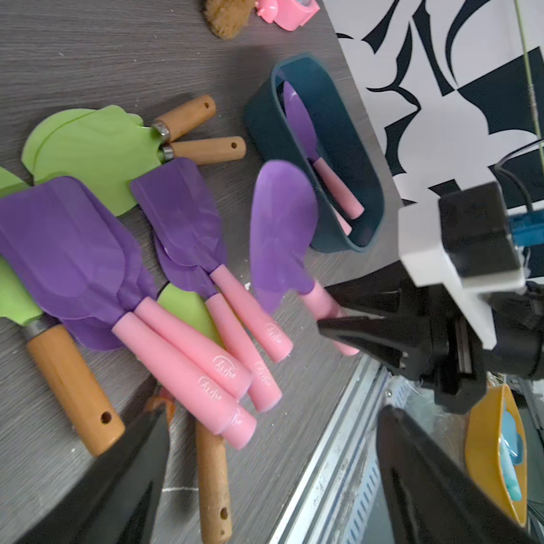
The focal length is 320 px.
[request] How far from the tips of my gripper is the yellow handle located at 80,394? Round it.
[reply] 15 cm
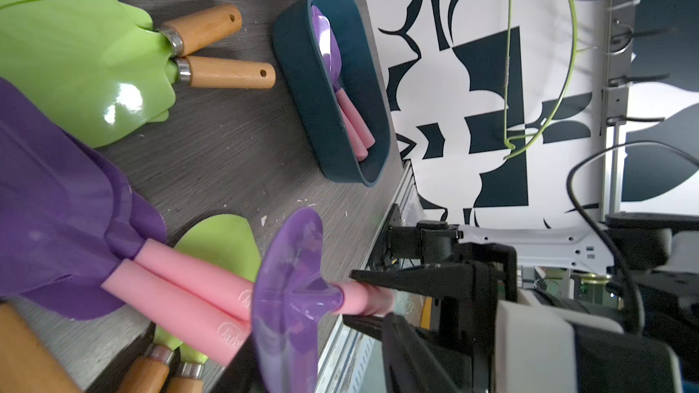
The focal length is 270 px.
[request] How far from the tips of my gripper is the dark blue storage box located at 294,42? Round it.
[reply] 27 cm
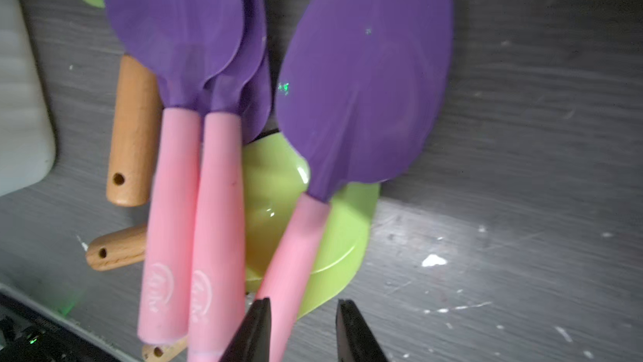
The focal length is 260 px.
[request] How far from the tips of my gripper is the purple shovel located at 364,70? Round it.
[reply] 9 cm
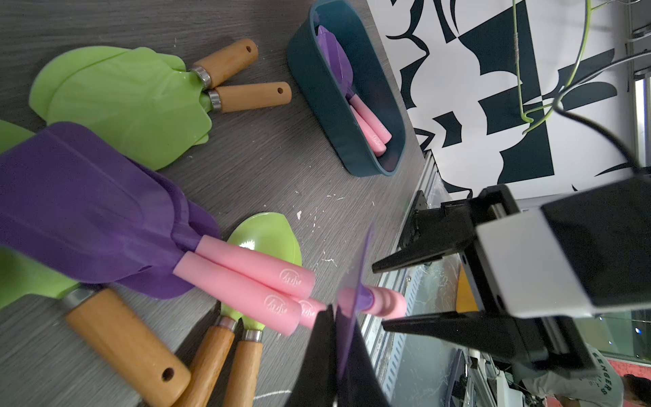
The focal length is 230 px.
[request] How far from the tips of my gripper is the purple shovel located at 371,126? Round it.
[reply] 36 cm
